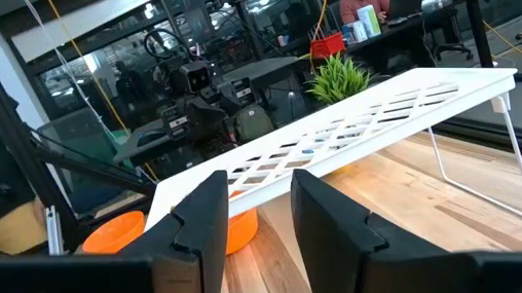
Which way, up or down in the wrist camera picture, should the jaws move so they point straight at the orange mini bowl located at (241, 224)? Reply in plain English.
Move the hand down.
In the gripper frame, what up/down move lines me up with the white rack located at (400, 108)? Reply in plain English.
Shift 4.5 centimetres down.
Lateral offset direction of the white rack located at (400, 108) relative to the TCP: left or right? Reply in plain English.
Pretty sure it's right.
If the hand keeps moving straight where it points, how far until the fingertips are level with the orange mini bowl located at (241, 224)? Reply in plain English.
I'd say 30.4 centimetres.
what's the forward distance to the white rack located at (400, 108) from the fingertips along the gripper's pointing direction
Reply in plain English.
22.7 centimetres or so.
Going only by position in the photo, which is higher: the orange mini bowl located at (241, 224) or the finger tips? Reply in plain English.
In the photo, the finger tips appear higher than the orange mini bowl located at (241, 224).
